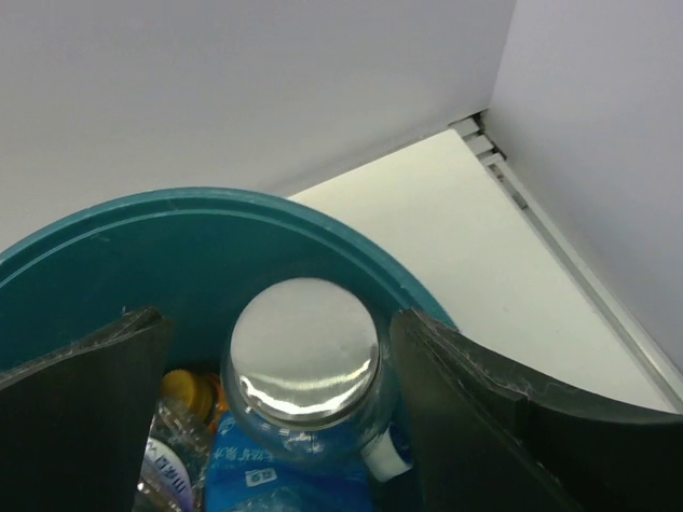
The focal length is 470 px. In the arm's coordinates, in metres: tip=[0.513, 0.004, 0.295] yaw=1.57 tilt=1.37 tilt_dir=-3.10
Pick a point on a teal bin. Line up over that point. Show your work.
Teal bin: at (178, 250)
Going straight down, the gripper lands at: (289, 334)
Offset right in the image ≈ -0.057 m
Offset up in the image ≈ 0.052 m
Image right, in the arm's axes = (cos(yaw), sin(yaw)) = (cos(1.57), sin(1.57)) = (0.001, 1.000)
Image up, in the arm's axes = (-sin(yaw), cos(yaw)) = (-1.000, 0.001)
Move = offset right × image right + offset up × image up = -0.057 × (0.001, 1.000) + 0.052 × (-1.000, 0.001) = (-0.052, -0.057) m
New position = tip + move = (0.513, 0.004) + (-0.052, -0.057) = (0.461, -0.053) m
Length of the move = √((-0.052)² + (-0.057)²) = 0.077 m
Lined up to begin with (within 0.02 m)? 0.077 ≥ 0.02, so no
